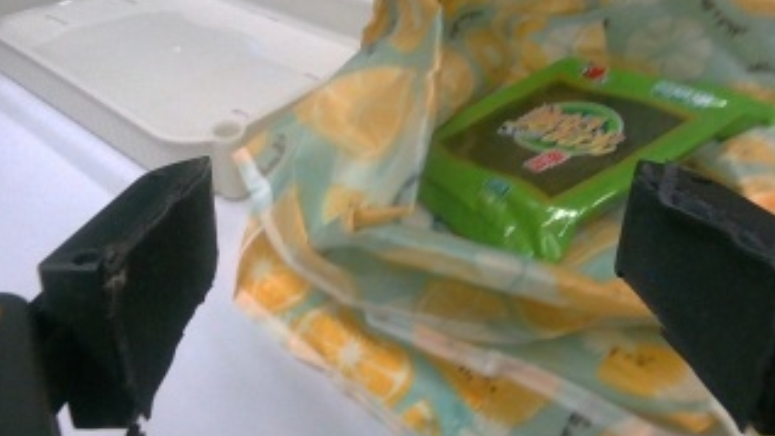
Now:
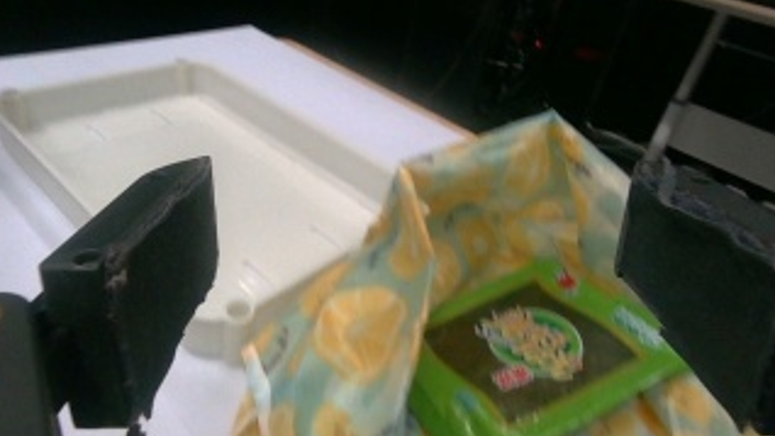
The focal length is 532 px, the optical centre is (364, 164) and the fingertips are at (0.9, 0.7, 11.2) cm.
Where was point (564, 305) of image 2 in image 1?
[595, 93]
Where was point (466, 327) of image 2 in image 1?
[487, 130]
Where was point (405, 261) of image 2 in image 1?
[408, 37]
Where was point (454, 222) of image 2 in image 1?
[460, 32]
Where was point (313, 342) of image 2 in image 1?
[311, 124]
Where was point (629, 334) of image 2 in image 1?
[673, 103]
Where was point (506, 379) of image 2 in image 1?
[539, 163]
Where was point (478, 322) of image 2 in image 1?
[501, 124]
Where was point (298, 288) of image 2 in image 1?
[290, 106]
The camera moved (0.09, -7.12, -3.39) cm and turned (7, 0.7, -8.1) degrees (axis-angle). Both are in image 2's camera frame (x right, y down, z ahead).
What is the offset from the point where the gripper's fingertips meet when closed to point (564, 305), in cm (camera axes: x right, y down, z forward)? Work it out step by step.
In image 1: (595, 93)
Lens distortion: small
Without the rotation = (595, 93) rotated by (-7, -0.7, 8.1) degrees = (589, 191)
Parallax in y = 191 - 305 = -114 px
Pixels from centre = 191 - 164 = 27 px
Depth = (focal length * move down - pixels from centre * move ahead) / parallax = (532 * (-7.12) - 27 * (-3.39)) / (-114) = (-3787.84 - (-91.53)) / (-114) = -3696.31 / (-114) = 32.4 cm
Right of the camera = (x - centre x) * depth / focal length = (564 - 364) * 32.4 / 532 = 12.2 cm
Down from the camera = (y - centre y) * depth / focal length = (305 - 164) * 32.4 / 532 = 8.6 cm
From the fingertips = (right, down, depth) - fingertips = (12.2, 8.6, 32.4) - (0.9, 0.7, 11.2) = (11.3, 7.9, 21.2) cm
Is that point where the fingertips would close? no
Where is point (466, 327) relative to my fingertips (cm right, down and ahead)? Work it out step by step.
In image 1: (487, 130)
Lens distortion: small
Without the rotation = (487, 130) rotated by (-7, -0.7, 8.1) degrees = (479, 212)
Parallax in y = 212 - 327 = -115 px
Pixels from centre = 212 - 164 = 48 px
Depth = (focal length * move down - pixels from centre * move ahead) / parallax = (532 * (-7.12) - 48 * (-3.39)) / (-115) = (-3787.84 - (-162.72)) / (-115) = -3625.12 / (-115) = 31.5 cm
Right of the camera = (x - centre x) * depth / focal length = (466 - 364) * 31.5 / 532 = 6.0 cm
Down from the camera = (y - centre y) * depth / focal length = (327 - 164) * 31.5 / 532 = 9.7 cm
From the fingertips = (right, down, depth) - fingertips = (6.0, 9.7, 31.5) - (0.9, 0.7, 11.2) = (5.1, 9.0, 20.3) cm
Is that point where the fingertips would close? no
